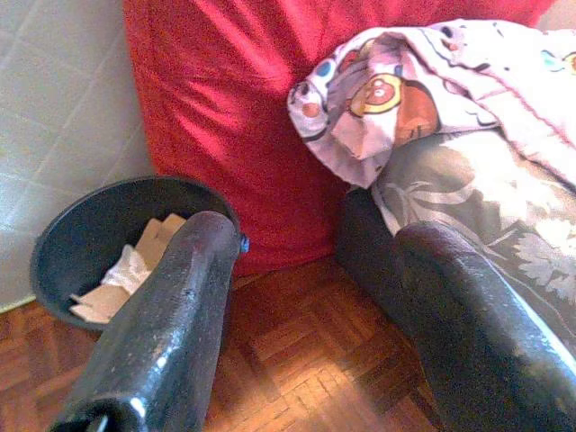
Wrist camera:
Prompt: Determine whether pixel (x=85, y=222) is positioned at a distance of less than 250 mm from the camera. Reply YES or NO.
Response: NO

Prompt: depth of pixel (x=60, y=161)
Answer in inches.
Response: 23.5 in

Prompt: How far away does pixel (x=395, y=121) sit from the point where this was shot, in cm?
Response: 50.5 cm

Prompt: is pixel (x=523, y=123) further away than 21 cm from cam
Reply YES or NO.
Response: YES

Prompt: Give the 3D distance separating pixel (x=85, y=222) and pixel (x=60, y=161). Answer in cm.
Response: 12.0 cm

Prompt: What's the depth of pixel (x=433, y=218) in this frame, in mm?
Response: 533 mm

